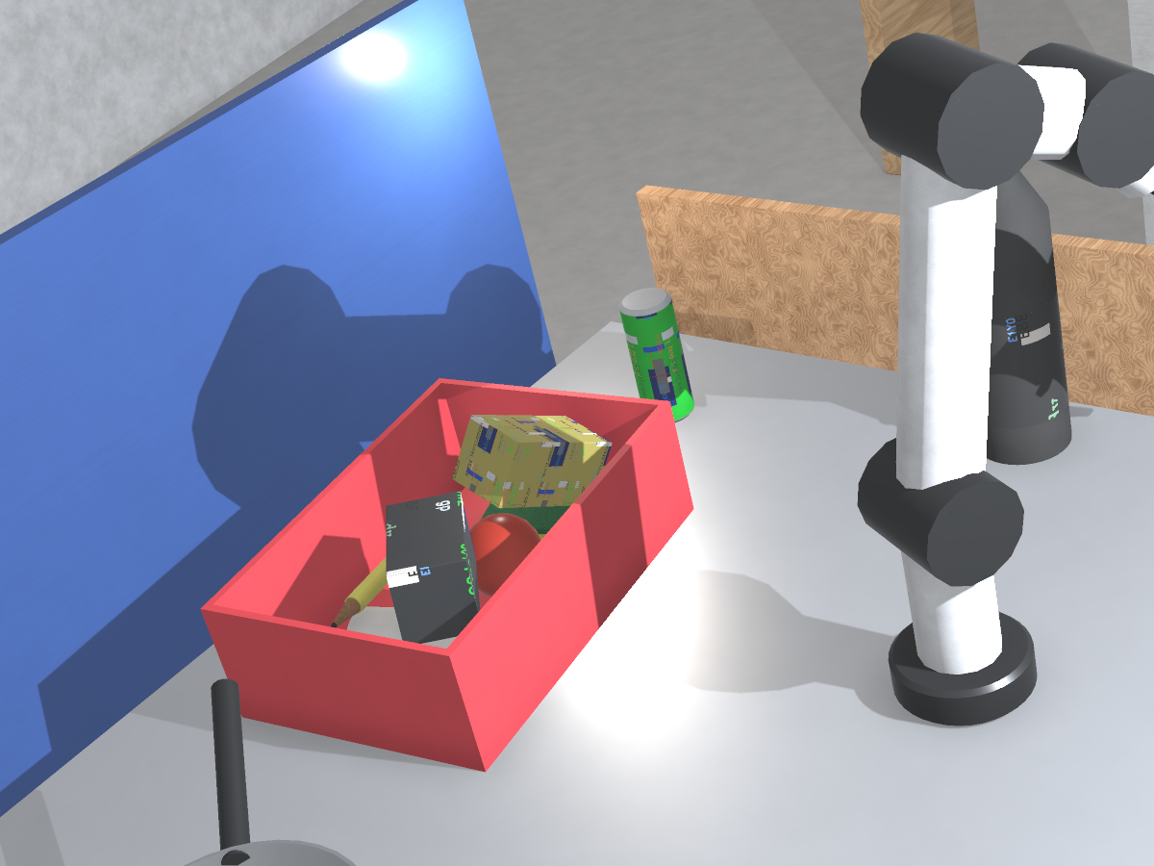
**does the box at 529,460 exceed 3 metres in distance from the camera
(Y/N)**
N.

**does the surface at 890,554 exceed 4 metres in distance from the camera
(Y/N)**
N.

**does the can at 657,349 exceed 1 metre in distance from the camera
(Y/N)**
Y.

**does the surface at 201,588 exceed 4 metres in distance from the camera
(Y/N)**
N.

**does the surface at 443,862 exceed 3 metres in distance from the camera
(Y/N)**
N.

